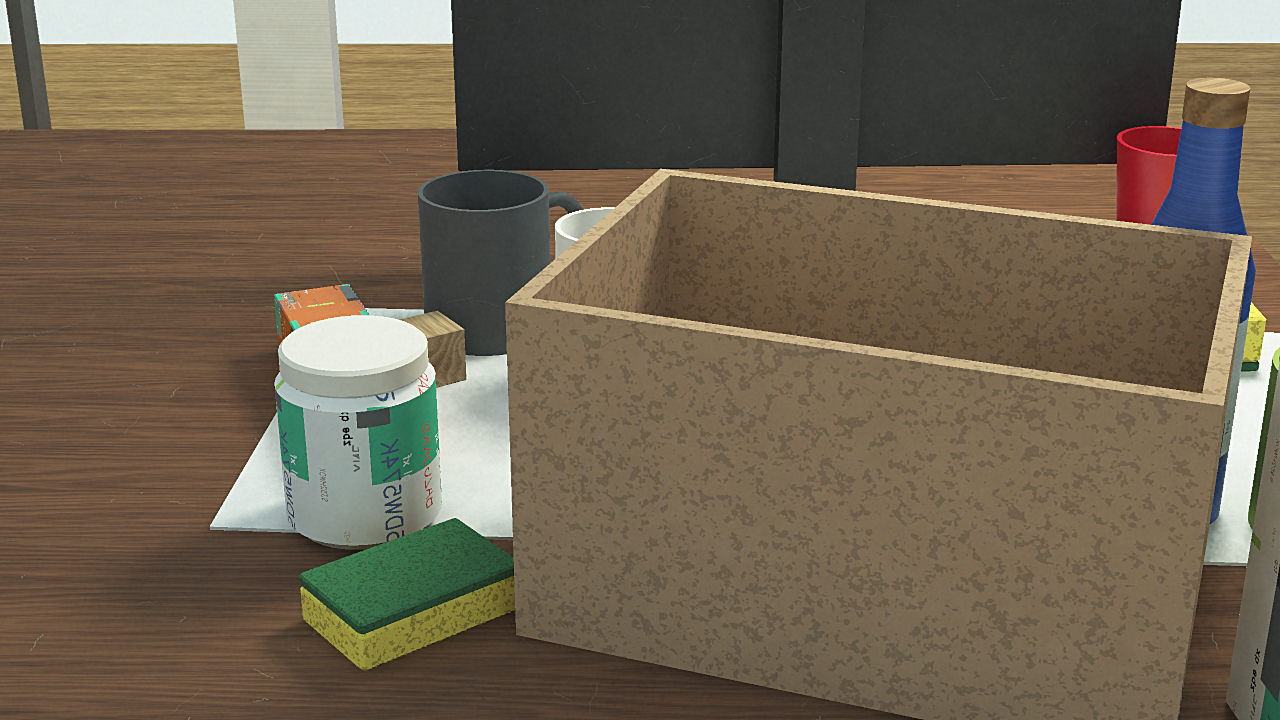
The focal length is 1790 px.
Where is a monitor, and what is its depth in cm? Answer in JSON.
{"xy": [805, 83], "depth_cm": 121.8}
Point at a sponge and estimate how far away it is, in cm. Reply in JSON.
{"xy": [408, 592], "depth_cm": 83.6}
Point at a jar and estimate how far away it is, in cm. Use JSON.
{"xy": [358, 431], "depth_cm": 88.7}
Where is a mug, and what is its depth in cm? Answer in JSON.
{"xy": [483, 247], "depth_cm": 111.5}
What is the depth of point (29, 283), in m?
1.26
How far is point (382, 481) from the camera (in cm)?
90.1
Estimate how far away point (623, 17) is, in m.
1.22
